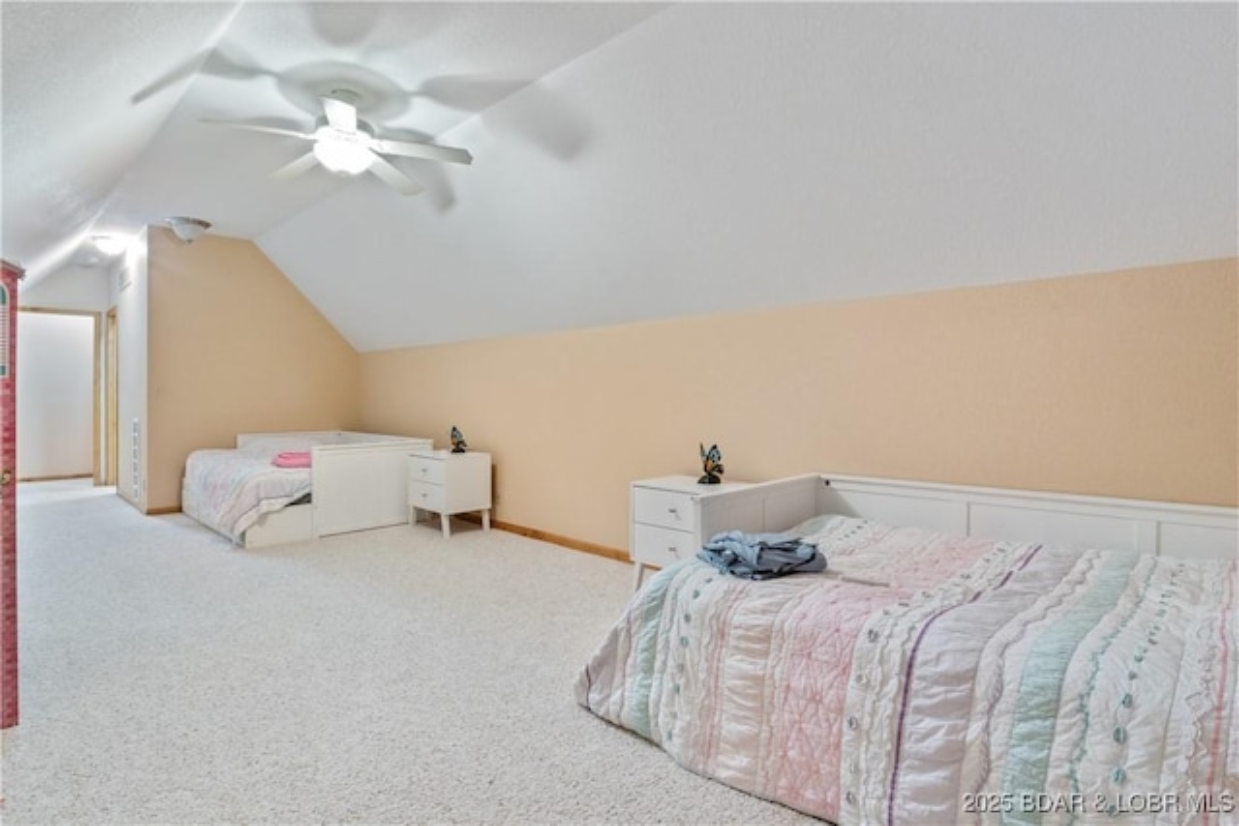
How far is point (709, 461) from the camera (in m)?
3.624
